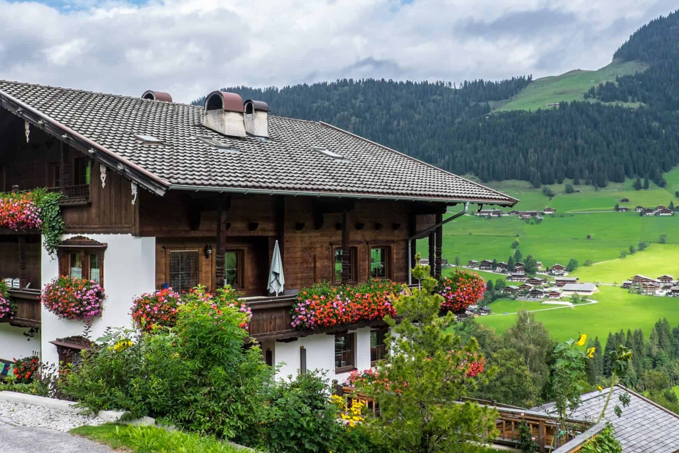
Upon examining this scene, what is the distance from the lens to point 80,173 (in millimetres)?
18255

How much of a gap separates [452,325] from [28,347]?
15040 millimetres

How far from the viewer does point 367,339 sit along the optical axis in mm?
19845

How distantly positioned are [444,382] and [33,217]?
504 inches

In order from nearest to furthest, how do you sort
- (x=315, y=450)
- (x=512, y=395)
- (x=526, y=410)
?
(x=315, y=450) < (x=526, y=410) < (x=512, y=395)

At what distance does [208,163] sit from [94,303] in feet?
13.8

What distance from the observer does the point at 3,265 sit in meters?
22.6

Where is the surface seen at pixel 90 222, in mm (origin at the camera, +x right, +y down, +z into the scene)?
(-6091, -114, 16917)

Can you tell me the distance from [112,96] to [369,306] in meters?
10.6

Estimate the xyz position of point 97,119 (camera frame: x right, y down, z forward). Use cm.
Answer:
(-620, -274, 1762)

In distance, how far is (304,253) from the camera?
1855 cm

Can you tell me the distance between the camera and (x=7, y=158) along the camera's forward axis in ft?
70.8

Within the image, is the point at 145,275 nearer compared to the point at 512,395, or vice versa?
the point at 145,275

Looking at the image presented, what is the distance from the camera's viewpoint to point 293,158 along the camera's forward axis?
18790 mm

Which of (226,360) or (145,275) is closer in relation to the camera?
(226,360)

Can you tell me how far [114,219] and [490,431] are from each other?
1011cm

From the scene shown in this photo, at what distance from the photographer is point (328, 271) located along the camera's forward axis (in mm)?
19127

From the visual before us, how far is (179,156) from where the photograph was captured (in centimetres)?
1604

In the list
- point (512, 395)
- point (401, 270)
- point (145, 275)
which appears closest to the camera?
point (145, 275)

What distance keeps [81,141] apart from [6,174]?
7.94 meters

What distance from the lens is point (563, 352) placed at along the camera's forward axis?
683 inches

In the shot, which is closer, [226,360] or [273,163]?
[226,360]

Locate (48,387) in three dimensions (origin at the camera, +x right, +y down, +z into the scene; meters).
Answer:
(-5.96, 3.30, 14.33)
